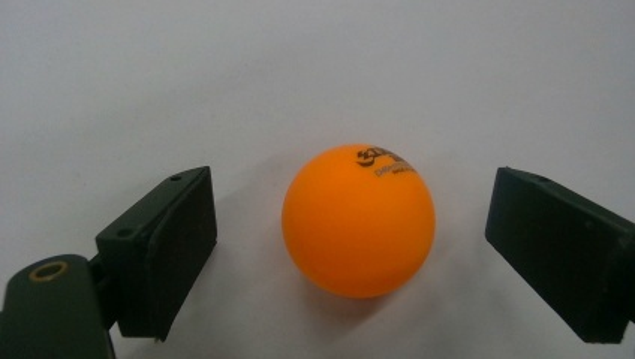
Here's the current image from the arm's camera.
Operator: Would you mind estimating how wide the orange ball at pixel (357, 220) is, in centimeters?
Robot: 3.9 centimeters
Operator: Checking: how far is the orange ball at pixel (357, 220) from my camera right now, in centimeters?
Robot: 7.3 centimeters
